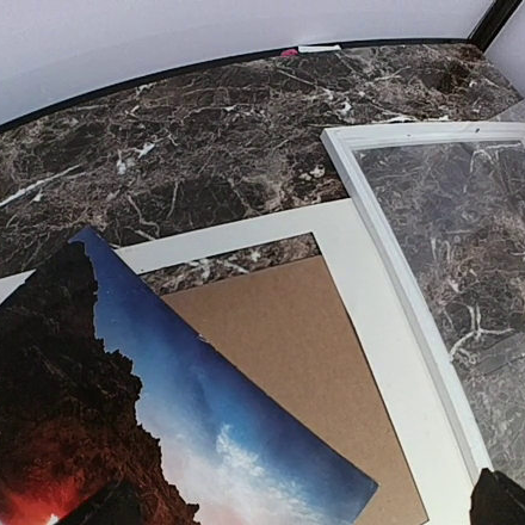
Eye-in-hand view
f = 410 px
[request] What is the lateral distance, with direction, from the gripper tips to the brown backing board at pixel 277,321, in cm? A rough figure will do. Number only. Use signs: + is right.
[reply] -2
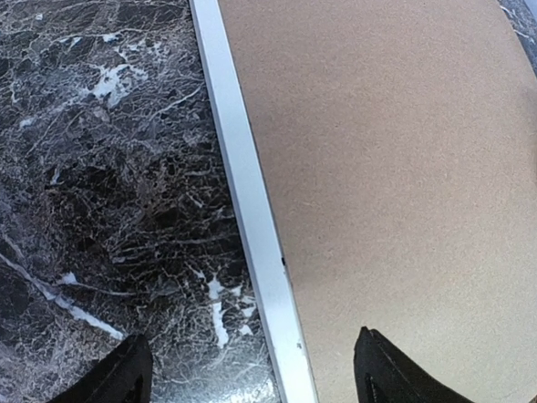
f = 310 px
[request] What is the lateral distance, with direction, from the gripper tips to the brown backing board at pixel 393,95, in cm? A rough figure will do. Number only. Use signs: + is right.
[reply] 10
